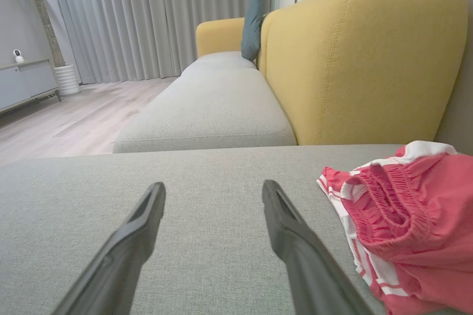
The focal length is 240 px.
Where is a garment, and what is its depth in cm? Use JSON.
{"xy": [431, 210], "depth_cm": 19.8}
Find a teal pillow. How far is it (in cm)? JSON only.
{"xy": [250, 43], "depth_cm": 173.1}
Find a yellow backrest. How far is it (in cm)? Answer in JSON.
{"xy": [363, 49], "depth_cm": 48.7}
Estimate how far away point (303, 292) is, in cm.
6.8
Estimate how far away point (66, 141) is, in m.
1.72
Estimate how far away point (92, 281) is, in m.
0.06
